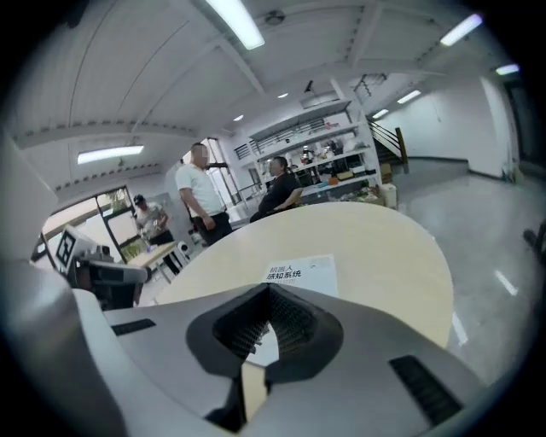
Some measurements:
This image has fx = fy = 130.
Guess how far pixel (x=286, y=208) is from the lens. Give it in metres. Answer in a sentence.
Seen from the camera, pixel (x=286, y=208) lies at a depth of 1.59 meters.
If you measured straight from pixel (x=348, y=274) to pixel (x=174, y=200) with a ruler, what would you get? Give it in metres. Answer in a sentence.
The 3D distance between pixel (x=348, y=274) and pixel (x=174, y=200) comes to 4.79 meters.
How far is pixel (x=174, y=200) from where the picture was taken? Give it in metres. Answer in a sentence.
Pixel (x=174, y=200) has a depth from the camera of 3.62 meters.
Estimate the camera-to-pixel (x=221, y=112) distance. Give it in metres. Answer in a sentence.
The distance between the lens and pixel (x=221, y=112) is 2.20 meters.
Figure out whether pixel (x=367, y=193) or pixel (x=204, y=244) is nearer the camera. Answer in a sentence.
Between pixel (x=204, y=244) and pixel (x=367, y=193), the one more in the foreground is pixel (x=367, y=193).
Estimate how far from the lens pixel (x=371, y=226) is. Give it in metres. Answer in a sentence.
From the lens, pixel (x=371, y=226) is about 0.37 meters away.
